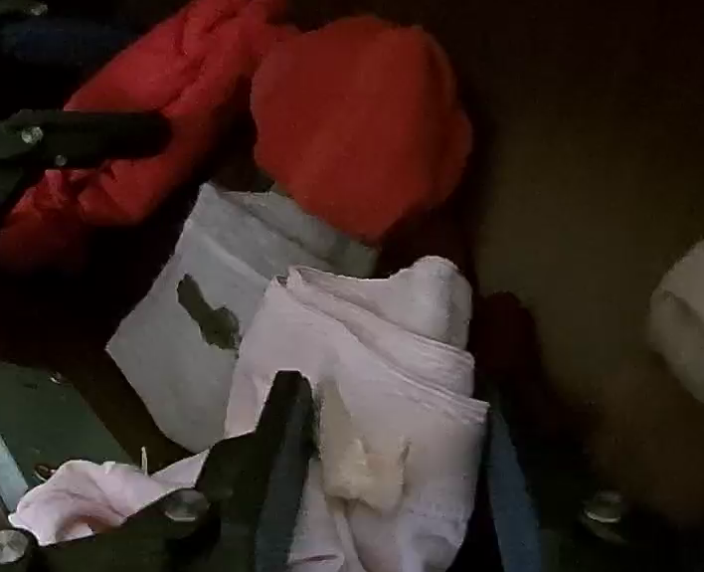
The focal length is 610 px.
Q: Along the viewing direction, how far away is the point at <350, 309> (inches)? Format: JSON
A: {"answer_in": 5.2}
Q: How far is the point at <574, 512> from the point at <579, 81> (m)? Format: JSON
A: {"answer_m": 0.126}
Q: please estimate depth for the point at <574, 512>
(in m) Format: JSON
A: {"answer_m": 0.078}
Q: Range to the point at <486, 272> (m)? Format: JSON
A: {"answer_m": 0.163}
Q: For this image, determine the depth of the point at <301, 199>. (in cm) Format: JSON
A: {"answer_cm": 16.7}
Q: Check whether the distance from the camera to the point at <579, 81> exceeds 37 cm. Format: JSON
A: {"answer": false}
